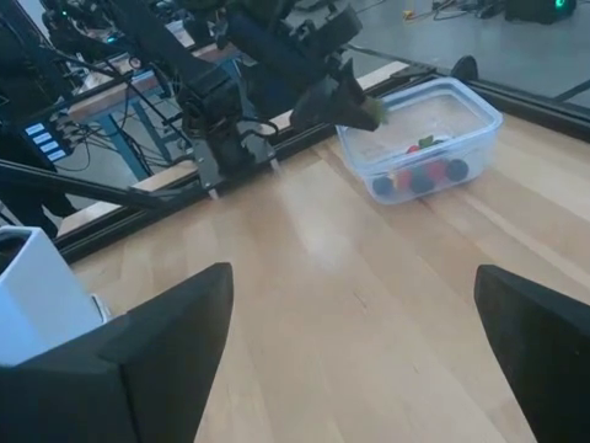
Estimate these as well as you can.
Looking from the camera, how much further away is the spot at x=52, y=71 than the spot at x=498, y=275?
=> From the camera, the spot at x=52, y=71 is more distant than the spot at x=498, y=275 by 194.5cm.
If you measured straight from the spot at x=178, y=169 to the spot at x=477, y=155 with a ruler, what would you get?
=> As the crow flies, the spot at x=178, y=169 to the spot at x=477, y=155 is 56.0cm.
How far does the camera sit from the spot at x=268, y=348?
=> Judging by eye, the spot at x=268, y=348 is 37.2cm from the camera.
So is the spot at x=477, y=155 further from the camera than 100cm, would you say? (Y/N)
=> N
